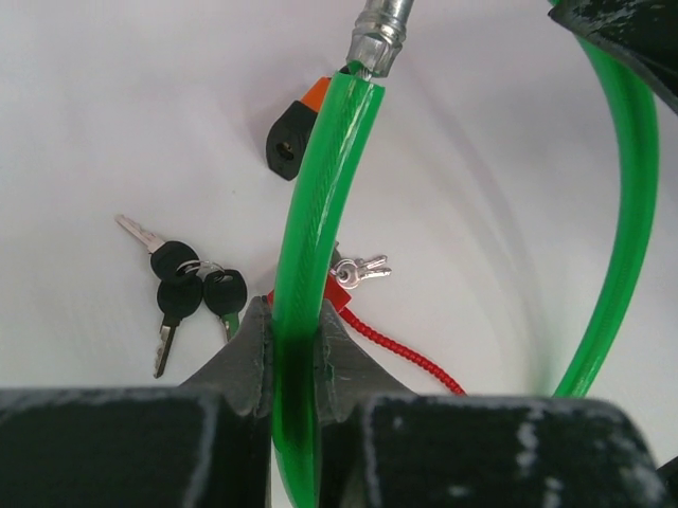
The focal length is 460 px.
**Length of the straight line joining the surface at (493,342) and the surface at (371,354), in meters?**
0.071 m.

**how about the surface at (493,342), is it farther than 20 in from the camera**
No.

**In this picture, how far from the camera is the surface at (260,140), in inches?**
10.5 in.

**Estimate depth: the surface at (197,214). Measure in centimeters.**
24.5 cm.

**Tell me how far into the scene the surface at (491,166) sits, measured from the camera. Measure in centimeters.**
29.7 cm.

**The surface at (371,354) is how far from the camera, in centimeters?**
24.3 cm.

